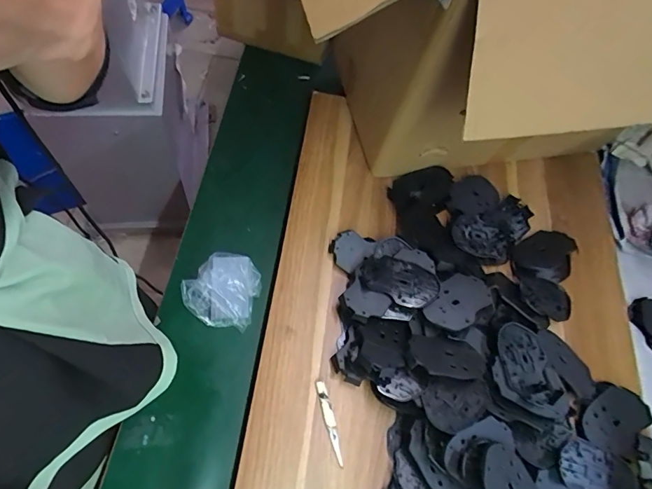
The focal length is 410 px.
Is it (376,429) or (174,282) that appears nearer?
(376,429)

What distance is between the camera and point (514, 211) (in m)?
0.81

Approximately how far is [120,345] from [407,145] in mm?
558

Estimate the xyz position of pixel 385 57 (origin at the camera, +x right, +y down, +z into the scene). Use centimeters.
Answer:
(9.7, -31.2, 70.2)

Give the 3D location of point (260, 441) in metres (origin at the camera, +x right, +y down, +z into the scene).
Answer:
(-0.093, 0.278, 0.575)

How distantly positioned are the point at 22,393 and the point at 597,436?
0.74 meters

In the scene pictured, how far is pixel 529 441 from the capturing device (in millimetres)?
615

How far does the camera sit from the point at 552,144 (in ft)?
2.68

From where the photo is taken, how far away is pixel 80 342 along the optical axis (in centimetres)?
36.7

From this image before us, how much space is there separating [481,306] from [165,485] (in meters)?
0.53

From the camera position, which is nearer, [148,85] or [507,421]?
[507,421]

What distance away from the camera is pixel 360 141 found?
0.82 metres

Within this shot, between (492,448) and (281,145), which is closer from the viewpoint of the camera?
(492,448)

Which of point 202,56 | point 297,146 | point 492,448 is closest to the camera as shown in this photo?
point 492,448

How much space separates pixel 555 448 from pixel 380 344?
0.953 ft

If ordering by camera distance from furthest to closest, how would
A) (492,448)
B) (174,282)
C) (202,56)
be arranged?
(202,56) > (174,282) > (492,448)

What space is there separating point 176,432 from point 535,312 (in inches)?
22.75

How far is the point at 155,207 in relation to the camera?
1.36 m

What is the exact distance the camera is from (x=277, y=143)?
2.664 ft

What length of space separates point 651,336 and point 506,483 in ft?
1.43

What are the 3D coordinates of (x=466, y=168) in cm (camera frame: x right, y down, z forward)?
(26.6, -14.6, 82.5)

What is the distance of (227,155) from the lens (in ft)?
2.60

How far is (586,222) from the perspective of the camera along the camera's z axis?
85.4 centimetres
